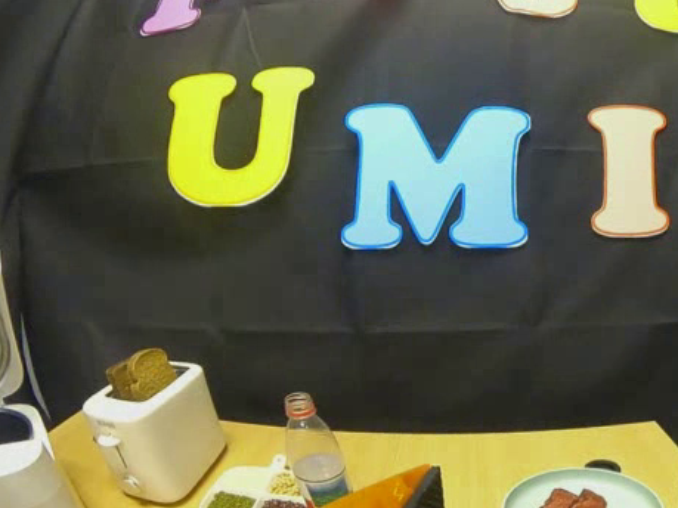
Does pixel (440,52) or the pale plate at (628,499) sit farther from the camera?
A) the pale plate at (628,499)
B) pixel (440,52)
B)
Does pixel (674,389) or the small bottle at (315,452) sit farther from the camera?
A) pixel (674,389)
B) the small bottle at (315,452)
A)
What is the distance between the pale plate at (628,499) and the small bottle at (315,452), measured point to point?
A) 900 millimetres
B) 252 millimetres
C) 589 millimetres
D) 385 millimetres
D)
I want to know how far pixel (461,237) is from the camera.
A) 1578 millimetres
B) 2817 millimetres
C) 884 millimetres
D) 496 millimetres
C)
